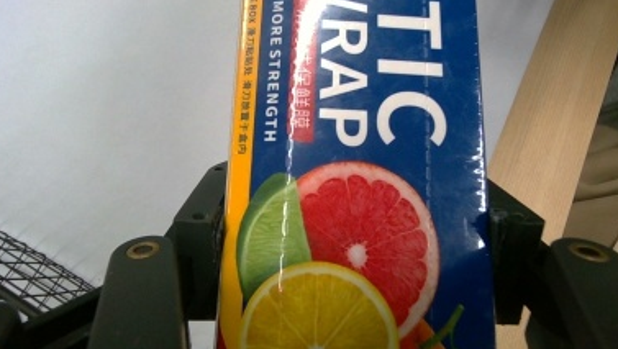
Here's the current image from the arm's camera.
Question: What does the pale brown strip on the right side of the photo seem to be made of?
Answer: It seems to be made of wood or a wood-look material.

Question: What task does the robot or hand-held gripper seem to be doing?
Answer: Picking up or holding a packaged box

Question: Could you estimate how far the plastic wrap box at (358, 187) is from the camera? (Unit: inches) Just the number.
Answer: 3.1

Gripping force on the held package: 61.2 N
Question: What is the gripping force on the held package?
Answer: 61.2 N

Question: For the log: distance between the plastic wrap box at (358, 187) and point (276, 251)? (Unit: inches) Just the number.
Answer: 0.9

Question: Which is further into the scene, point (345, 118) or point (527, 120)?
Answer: point (527, 120)

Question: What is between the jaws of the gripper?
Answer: A blue box of plastic wrap with fruit pictures

